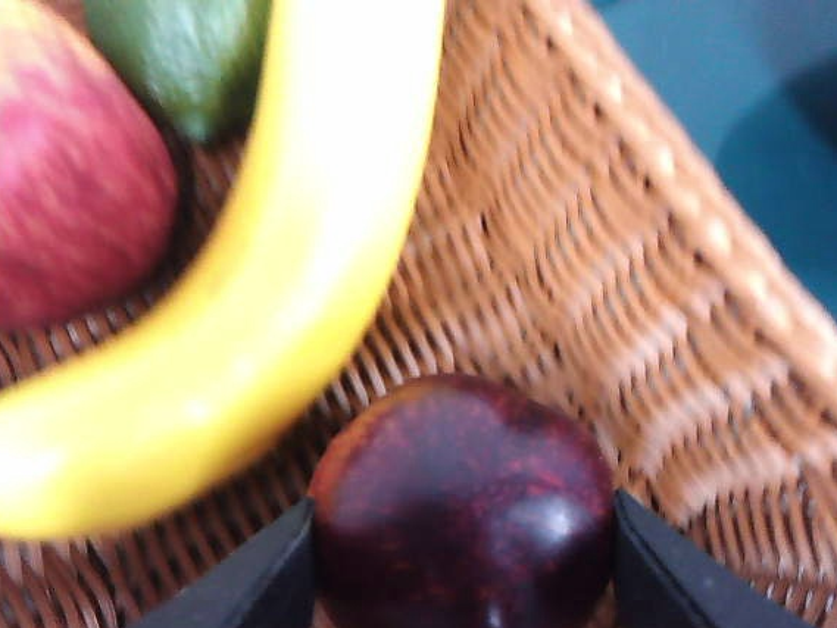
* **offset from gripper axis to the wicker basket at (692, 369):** Right: 4.9 centimeters, up: 1.5 centimeters.
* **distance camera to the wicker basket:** 15.0 centimeters.
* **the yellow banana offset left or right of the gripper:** Left: 4.0 centimeters.
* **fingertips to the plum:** 2.3 centimeters.
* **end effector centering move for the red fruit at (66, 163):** Left: 8.0 centimeters, up: 6.0 centimeters.
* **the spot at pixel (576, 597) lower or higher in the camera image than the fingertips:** Lower.
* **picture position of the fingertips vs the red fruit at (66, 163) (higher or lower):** Lower.
